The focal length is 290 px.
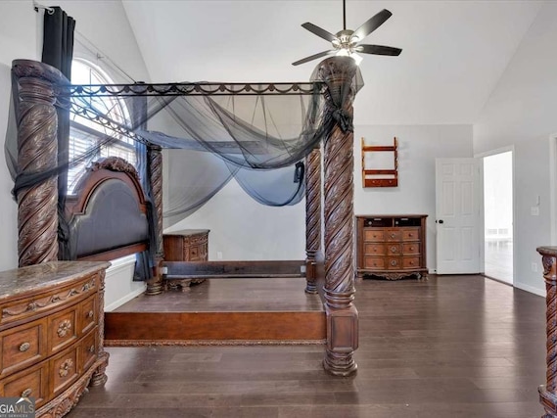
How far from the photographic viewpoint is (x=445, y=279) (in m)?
4.57

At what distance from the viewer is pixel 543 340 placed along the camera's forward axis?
2.48 meters

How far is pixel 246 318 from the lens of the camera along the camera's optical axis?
6.89 ft

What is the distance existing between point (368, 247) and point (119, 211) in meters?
3.52

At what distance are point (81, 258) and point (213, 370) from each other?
4.35 feet

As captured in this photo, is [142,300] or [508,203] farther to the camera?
[508,203]

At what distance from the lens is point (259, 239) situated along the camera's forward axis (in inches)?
200

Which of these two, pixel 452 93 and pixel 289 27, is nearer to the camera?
pixel 289 27

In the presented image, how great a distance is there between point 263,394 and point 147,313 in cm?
100

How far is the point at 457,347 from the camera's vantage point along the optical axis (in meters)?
2.40

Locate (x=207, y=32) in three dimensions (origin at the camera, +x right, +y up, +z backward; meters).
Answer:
(-0.96, 2.38, -3.90)

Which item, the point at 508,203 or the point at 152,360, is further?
the point at 508,203

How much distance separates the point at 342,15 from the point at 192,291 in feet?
13.7

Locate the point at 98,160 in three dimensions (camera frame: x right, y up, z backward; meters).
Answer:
(-1.57, 0.43, -2.54)

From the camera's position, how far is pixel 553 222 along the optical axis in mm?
3558

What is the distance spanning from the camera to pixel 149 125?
2.59 m

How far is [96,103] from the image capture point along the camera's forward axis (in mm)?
2290

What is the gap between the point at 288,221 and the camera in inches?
200

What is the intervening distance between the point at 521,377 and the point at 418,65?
4.08 metres

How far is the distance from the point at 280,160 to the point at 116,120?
4.87ft

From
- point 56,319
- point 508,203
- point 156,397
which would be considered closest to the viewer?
point 56,319

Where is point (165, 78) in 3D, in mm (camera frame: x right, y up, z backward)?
(-1674, 1940, -4311)

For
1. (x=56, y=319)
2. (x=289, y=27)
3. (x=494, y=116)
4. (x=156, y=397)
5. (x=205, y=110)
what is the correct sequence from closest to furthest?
(x=56, y=319)
(x=156, y=397)
(x=205, y=110)
(x=289, y=27)
(x=494, y=116)
